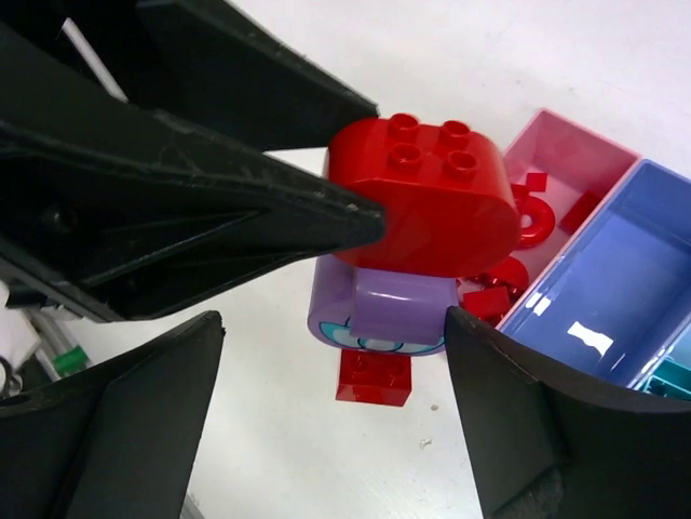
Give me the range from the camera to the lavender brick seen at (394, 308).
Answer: Around 0.145 m.
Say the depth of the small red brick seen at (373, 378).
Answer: Around 0.180 m.
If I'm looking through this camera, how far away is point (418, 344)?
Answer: Around 0.160 m.
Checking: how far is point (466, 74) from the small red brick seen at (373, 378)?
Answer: Around 0.339 m.
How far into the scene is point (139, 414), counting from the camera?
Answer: Around 0.089 m.
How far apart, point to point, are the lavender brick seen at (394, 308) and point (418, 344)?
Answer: Around 0.024 m.
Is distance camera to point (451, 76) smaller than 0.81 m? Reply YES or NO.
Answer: YES.
